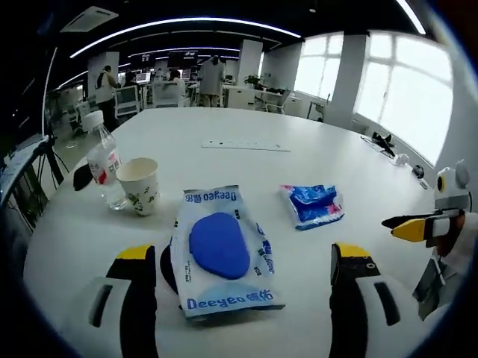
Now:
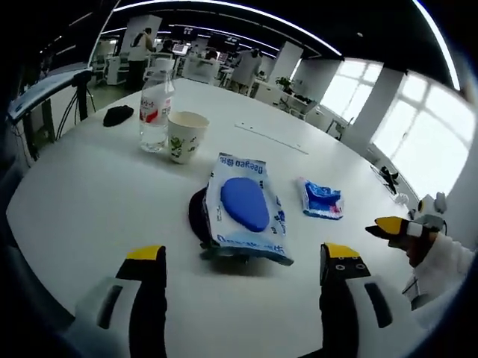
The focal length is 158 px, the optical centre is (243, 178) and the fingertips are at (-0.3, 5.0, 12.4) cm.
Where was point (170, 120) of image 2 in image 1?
[118, 178]
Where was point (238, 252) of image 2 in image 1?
[213, 315]
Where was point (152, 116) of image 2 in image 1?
[103, 177]
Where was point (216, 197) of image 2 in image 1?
[183, 251]
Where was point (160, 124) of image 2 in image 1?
[113, 182]
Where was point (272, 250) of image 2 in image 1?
[257, 300]
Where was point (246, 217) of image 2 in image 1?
[221, 265]
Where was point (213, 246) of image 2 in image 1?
[185, 314]
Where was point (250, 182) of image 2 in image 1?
[223, 216]
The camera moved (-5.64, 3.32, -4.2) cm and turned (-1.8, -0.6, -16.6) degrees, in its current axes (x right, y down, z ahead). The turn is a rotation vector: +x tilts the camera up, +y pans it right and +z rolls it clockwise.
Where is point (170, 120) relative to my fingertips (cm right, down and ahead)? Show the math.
Match in image 1: (118, 178)
Lens distortion: too large to triangulate
Depth ≈ 21.9 cm
Right of the camera ≈ -11.6 cm
Down from the camera ≈ -9.1 cm
From the fingertips = (right, down, depth) − fingertips = (-11.6, -9.1, 21.9) − (-0.3, 5.0, 12.4) = (-11.3, -14.1, 9.5) cm
If I closed now, would that point be between the fingertips? no
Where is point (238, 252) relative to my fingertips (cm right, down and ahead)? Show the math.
Match in image 1: (213, 315)
Lens distortion: too large to triangulate
Depth ≈ 14.9 cm
Right of the camera ≈ -0.5 cm
Down from the camera ≈ 7.6 cm
From the fingertips = (right, down, depth) − fingertips = (-0.5, 7.6, 14.9) − (-0.3, 5.0, 12.4) = (-0.2, 2.6, 2.5) cm
If I closed now, would that point be between the fingertips? no
